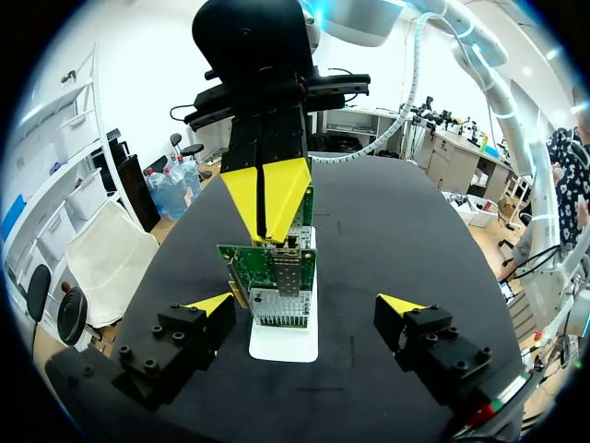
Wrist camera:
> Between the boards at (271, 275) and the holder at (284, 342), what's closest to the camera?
The boards is in front.
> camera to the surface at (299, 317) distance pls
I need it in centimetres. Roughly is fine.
Approximately 17cm.
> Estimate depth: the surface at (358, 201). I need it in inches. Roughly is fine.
It's about 17in away.
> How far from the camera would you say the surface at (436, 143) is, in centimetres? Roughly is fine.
It's about 157cm away.
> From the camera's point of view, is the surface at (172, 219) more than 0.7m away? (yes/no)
yes
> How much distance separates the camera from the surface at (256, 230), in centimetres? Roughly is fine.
9cm from the camera.
